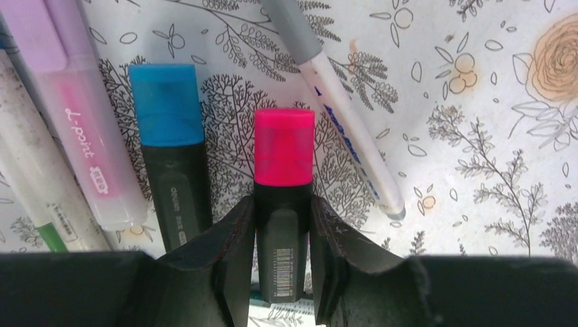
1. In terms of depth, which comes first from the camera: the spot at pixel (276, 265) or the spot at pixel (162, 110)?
the spot at pixel (162, 110)
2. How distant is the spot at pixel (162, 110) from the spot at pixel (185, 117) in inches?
0.4 inches
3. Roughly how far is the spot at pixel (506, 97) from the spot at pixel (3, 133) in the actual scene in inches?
8.8 inches
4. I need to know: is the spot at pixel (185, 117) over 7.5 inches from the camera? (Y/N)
N
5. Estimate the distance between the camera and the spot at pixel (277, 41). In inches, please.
5.0 inches
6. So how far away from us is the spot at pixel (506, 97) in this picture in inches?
5.6 inches
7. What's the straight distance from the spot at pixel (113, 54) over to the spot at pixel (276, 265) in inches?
4.8 inches
